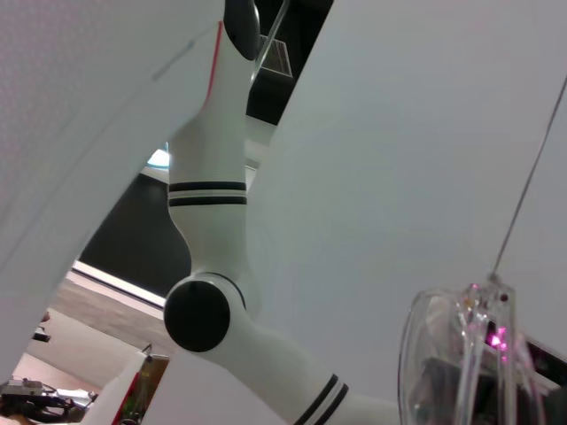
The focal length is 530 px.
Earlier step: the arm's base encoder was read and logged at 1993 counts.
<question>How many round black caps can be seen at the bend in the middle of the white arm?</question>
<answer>There is one round black cap at that bend.</answer>
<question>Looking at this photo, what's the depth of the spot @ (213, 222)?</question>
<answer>about 1.5 feet</answer>
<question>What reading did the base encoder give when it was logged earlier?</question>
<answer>The base encoder was logged at 1993 counts.</answer>
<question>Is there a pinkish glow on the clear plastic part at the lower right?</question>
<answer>Yes, a small pink glow shows on the clear plastic part.</answer>
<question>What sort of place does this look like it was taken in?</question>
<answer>Indoors, in a workshop or lab-like room</answer>
